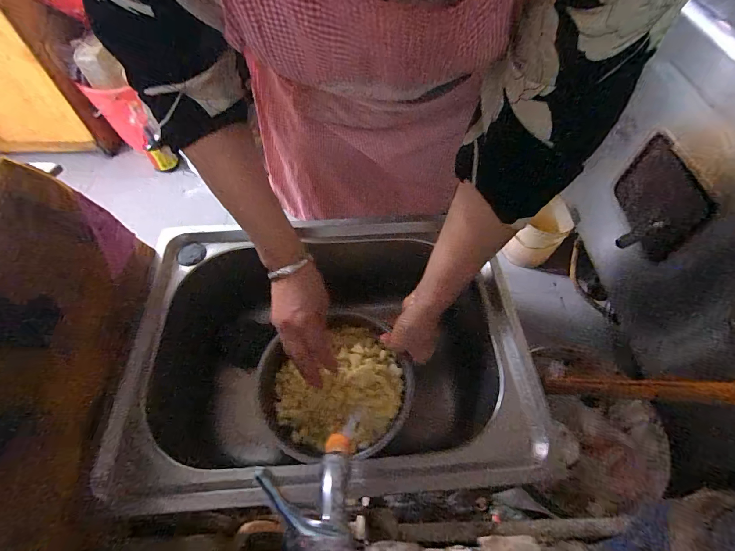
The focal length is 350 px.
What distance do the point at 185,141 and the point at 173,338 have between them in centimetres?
24.3

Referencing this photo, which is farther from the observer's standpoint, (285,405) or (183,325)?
(285,405)

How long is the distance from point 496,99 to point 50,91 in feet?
5.931

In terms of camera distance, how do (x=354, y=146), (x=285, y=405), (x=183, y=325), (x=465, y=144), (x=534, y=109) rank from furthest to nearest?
1. (x=354, y=146)
2. (x=285, y=405)
3. (x=183, y=325)
4. (x=465, y=144)
5. (x=534, y=109)

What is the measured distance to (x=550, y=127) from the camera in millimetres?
271

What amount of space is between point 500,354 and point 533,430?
8.7 centimetres

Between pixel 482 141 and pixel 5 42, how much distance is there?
1.751 metres

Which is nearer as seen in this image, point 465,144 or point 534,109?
point 534,109

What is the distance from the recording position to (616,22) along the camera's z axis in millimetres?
206

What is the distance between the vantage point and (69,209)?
0.313 meters

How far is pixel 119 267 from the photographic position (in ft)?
1.269

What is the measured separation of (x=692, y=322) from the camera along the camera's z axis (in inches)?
24.06

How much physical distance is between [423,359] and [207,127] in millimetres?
389

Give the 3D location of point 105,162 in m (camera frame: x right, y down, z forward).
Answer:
(-1.140, -0.495, 1.522)

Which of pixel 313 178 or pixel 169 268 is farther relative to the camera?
pixel 313 178

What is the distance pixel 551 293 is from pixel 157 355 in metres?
1.254

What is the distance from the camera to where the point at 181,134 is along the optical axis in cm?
35.6

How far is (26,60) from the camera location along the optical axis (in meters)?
1.262

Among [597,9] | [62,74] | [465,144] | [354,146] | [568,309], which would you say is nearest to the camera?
[597,9]

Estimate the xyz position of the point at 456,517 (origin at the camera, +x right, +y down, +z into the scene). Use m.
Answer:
(0.090, 0.245, 0.354)

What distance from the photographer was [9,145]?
5.063 feet

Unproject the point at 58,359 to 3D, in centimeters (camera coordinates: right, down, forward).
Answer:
(-27.3, 7.4, 30.9)

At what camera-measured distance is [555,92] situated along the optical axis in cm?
24.8
